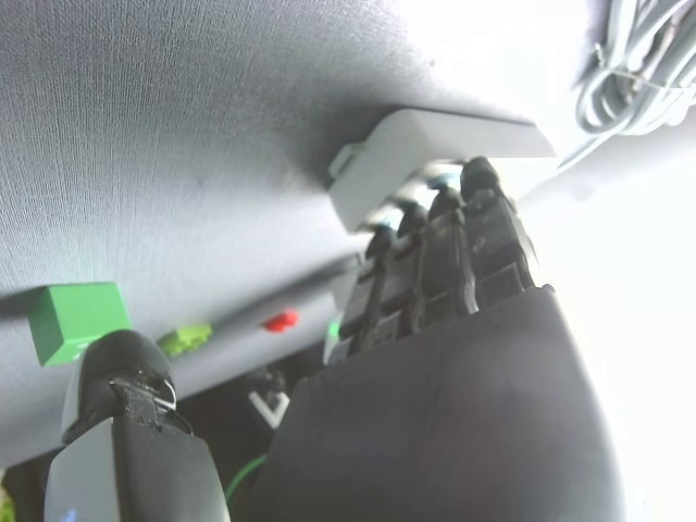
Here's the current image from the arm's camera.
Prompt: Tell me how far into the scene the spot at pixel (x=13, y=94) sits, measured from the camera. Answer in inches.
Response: The depth is 3.2 inches.

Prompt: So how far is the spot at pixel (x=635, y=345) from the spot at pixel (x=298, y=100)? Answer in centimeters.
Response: About 67.0 centimeters.

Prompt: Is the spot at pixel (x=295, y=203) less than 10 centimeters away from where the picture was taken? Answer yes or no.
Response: No.

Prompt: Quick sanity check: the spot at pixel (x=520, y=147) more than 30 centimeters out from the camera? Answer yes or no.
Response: No.

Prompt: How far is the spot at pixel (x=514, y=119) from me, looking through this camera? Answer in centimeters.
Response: Approximately 25.9 centimeters.

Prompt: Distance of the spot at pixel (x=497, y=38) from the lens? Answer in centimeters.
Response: About 16.2 centimeters from the camera.

